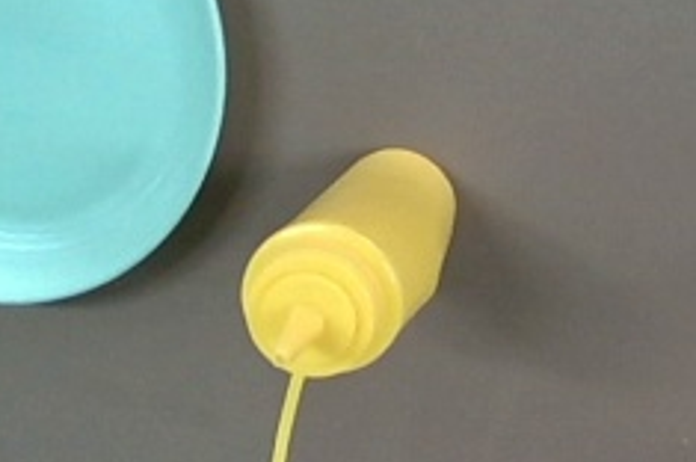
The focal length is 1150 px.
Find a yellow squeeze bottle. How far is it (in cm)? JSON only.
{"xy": [330, 288], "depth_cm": 31.7}
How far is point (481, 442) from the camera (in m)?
0.49
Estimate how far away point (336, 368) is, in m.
0.34
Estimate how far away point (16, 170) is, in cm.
47.2
